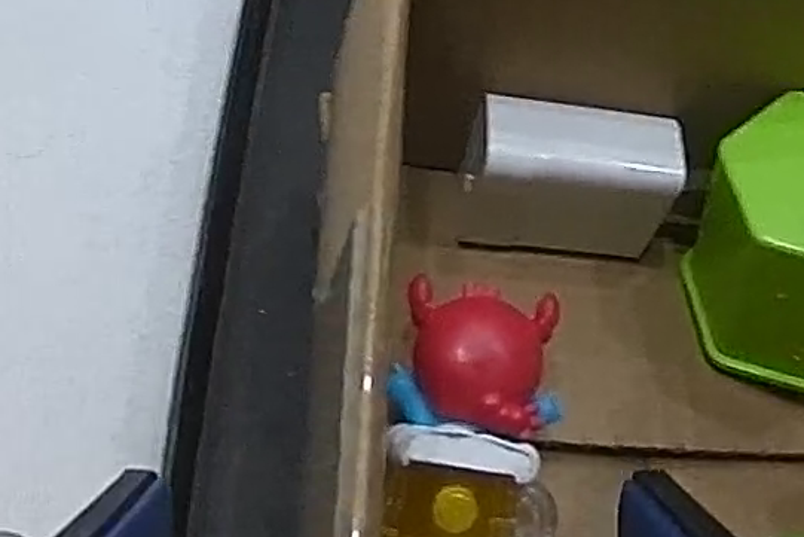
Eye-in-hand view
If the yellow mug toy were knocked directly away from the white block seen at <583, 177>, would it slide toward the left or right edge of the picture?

left

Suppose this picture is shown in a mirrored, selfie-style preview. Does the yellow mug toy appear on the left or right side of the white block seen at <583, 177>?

right

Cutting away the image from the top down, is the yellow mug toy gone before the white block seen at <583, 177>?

no

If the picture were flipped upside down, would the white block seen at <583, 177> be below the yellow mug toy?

yes

